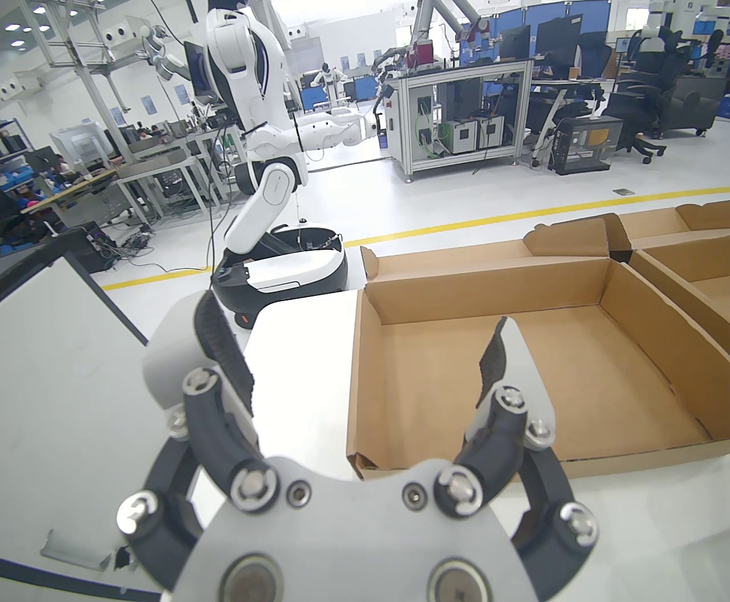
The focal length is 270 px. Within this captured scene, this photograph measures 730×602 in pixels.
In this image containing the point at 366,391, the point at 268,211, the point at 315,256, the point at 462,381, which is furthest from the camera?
the point at 315,256

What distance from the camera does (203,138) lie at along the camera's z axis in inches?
120.76

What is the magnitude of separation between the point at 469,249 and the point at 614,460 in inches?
18.18

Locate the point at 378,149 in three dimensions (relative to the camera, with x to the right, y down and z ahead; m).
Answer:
(0.347, -2.356, 4.064)

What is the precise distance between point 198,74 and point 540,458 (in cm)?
137.1

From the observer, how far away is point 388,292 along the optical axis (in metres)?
0.371

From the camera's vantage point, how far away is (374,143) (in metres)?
4.275

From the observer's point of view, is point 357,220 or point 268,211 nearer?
point 268,211

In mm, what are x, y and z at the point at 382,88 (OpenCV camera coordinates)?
(296, -2381, 2905)

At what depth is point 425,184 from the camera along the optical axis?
2778mm

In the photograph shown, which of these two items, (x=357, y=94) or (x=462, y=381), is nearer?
(x=462, y=381)

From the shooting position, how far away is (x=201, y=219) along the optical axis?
10.138 ft

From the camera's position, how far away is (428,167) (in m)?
2.890

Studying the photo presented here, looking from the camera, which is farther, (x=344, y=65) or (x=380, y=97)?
(x=344, y=65)

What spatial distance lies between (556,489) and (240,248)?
150.4 centimetres

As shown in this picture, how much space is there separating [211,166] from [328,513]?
13.045 ft

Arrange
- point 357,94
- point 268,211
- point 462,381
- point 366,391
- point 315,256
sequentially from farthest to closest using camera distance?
point 357,94
point 315,256
point 268,211
point 462,381
point 366,391

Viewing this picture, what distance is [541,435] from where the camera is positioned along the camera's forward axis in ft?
0.257

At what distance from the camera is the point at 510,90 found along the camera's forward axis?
106.53 inches

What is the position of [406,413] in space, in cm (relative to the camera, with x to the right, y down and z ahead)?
(5.4, 11.4, 28.5)

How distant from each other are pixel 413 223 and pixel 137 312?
224.3cm

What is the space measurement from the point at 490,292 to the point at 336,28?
5522 mm

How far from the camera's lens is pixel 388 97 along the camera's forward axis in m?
2.813
